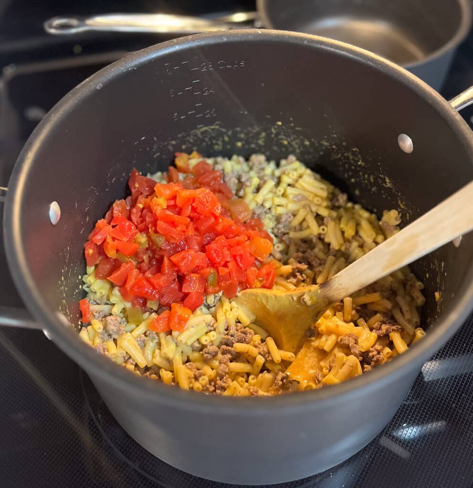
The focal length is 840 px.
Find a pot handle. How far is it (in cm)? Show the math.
Position in the image: (145, 23)
Edge pixels: (44, 25), (257, 16)
Size in pixels = √((257 − 44)² + (25 − 16)²) = 213 px
Real size ≈ 17.5 cm
Depth = focal length × real size / size in pixels = 840 × 17.5 / 213 = 69.0 cm
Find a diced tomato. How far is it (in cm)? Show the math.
Position in the image: (180, 242)
Edge pixels: (84, 246), (270, 239)
Size in pixels = √((270 − 84)² + (246 − 239)²) = 186 px
Real size ≈ 12.6 cm
Depth = focal length × real size / size in pixels = 840 × 12.6 / 186 = 56.9 cm
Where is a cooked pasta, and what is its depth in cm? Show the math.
Position in the image: (215, 318)
Edge pixels: (83, 286), (420, 283)
Size in pixels = √((420 − 83)² + (286 − 283)²) = 337 px
Real size ≈ 22.6 cm
Depth = focal length × real size / size in pixels = 840 × 22.6 / 337 = 56.3 cm
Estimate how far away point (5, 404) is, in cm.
55.2
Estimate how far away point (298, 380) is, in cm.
53.0
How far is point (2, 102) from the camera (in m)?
0.70
